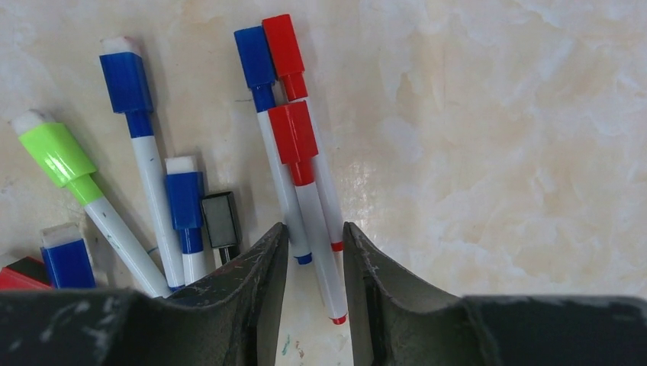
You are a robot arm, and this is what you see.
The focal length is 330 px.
The black cap at column 222, row 219 lies at roughly 141 millimeters from the camera.
The z-distance from the camera to the green cap at column 57, row 152 is 130 millimeters.
From the viewpoint of this photo, pixel column 307, row 67 is 149 millimeters away.
The camera is separated from pixel column 627, row 252 by 183 millimeters.
The z-distance from the camera to pixel column 30, row 127 is 128 millimeters.
